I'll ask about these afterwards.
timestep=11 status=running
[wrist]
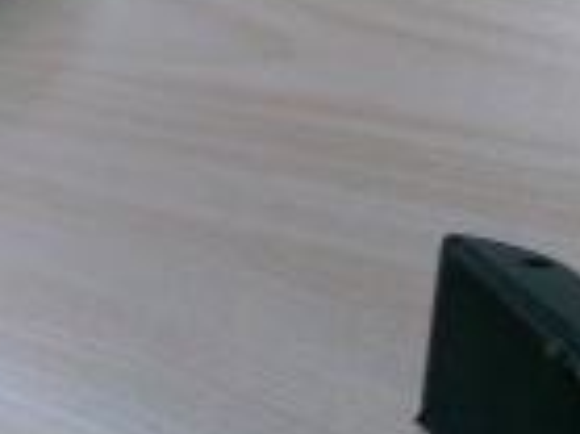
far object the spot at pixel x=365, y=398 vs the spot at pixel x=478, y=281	the spot at pixel x=365, y=398
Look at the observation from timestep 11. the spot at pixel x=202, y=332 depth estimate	170 millimetres
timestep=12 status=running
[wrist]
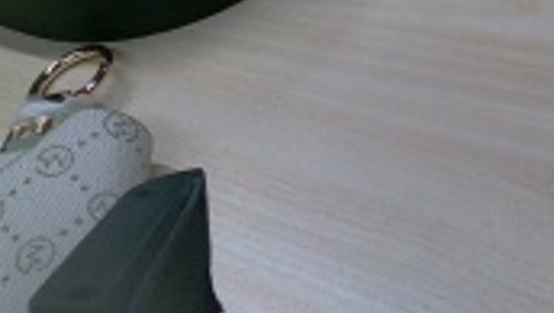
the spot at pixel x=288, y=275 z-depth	166 millimetres
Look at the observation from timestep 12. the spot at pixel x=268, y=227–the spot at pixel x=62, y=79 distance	90 millimetres
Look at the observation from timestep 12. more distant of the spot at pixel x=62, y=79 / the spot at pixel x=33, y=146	the spot at pixel x=62, y=79
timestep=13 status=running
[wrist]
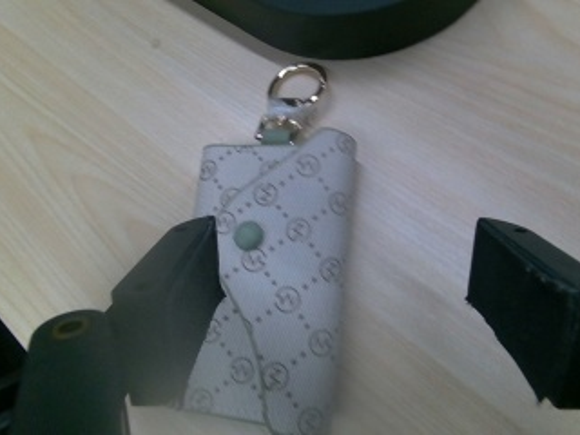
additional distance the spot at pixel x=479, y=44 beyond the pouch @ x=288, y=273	33 millimetres
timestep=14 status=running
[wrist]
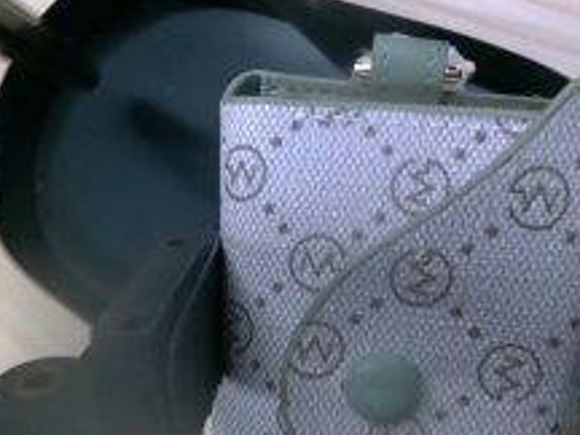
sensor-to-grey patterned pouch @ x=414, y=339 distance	79 millimetres
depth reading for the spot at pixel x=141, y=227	272 millimetres
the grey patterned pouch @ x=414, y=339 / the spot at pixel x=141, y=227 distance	211 millimetres
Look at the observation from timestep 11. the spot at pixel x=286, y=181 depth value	190 millimetres
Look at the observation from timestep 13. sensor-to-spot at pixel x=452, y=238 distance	151 millimetres
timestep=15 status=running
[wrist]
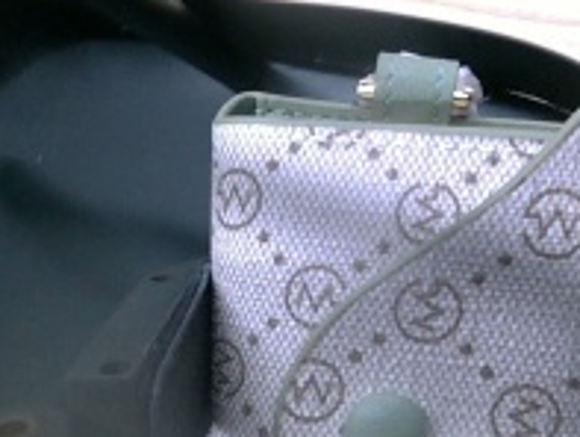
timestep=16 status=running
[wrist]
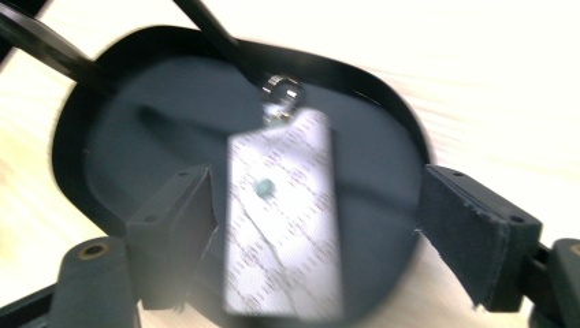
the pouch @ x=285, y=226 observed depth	148 millimetres
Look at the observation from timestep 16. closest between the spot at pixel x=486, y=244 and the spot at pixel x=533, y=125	the spot at pixel x=486, y=244
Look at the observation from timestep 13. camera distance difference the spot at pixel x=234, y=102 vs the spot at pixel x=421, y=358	48 millimetres
